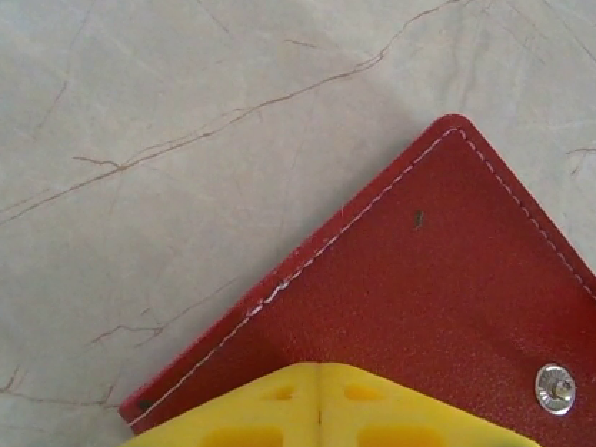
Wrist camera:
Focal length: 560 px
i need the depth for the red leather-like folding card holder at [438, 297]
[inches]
Seen from the camera, the red leather-like folding card holder at [438, 297] lies at a depth of 4 inches.
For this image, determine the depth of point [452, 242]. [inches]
In camera coordinates, point [452, 242] has a depth of 4 inches.
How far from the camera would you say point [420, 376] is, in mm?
From where the picture was taken, point [420, 376] is about 103 millimeters away.
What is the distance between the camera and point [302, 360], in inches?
Point [302, 360] has a depth from the camera of 4 inches.
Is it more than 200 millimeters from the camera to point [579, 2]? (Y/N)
N.
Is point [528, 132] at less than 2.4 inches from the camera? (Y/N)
N.
